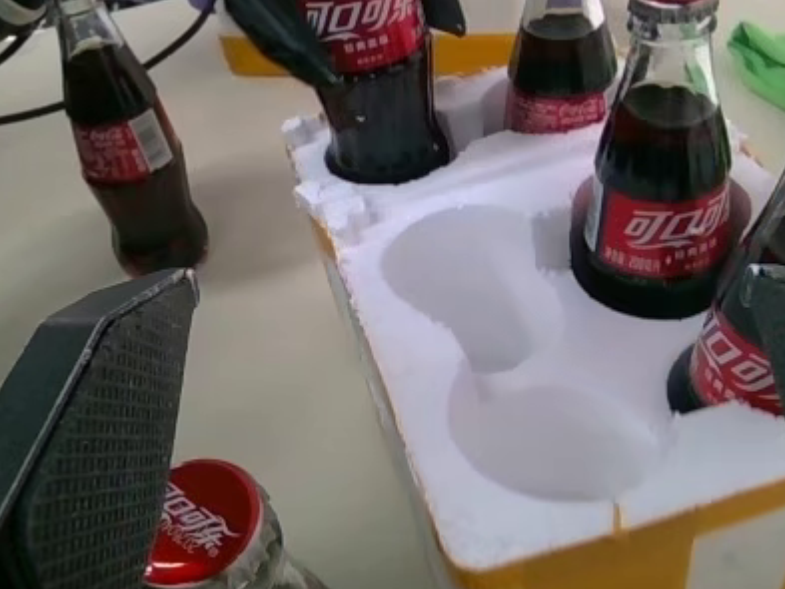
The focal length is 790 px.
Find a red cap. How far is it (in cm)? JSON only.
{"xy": [210, 522], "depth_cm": 14.0}
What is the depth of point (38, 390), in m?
0.07
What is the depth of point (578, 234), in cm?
31.2
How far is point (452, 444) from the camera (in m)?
0.24
